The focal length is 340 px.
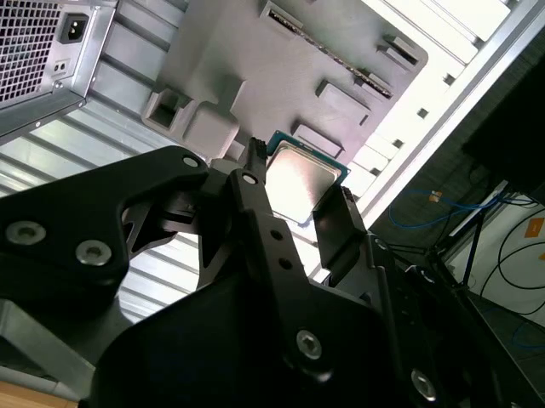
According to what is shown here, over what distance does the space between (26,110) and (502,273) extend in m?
1.659

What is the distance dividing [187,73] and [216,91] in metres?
0.032

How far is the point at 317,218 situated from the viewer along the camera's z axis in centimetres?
15.8

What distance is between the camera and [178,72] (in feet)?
1.073

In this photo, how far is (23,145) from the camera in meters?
0.367

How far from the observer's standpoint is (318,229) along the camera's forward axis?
0.508 feet

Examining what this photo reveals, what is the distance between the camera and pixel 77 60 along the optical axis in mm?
313

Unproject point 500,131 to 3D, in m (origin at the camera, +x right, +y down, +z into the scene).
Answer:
(0.791, -0.245, 1.154)

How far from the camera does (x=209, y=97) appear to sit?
0.339m

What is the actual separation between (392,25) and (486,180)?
125.5cm

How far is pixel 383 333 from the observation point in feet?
0.263

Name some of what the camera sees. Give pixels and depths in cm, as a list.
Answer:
- grey fixture tray (256, 76): 32.9 cm
- slotted aluminium table (51, 144): 36.7 cm

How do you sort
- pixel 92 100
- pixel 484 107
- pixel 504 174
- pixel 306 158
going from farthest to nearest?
1. pixel 484 107
2. pixel 504 174
3. pixel 92 100
4. pixel 306 158

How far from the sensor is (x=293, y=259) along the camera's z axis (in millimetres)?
83

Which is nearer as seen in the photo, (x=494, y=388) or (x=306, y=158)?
(x=494, y=388)

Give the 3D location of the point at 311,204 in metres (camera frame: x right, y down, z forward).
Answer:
(0.018, 0.001, 0.158)

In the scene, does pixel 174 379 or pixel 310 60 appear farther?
pixel 310 60

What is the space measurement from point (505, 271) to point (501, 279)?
4.3cm
